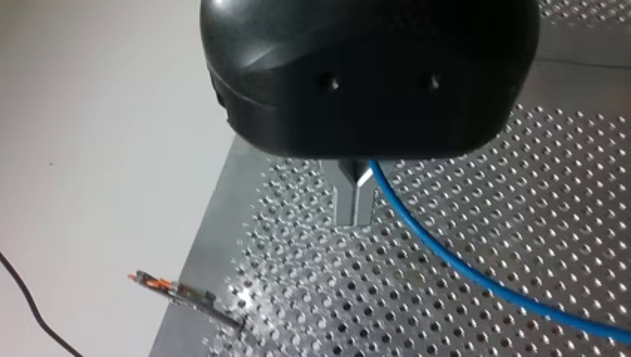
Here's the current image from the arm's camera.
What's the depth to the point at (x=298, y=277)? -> 43.9 cm
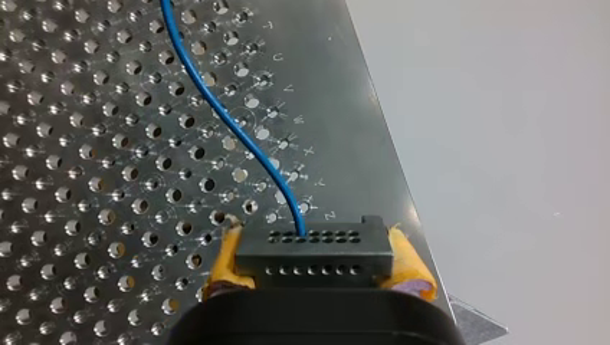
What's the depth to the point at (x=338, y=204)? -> 25.5 cm
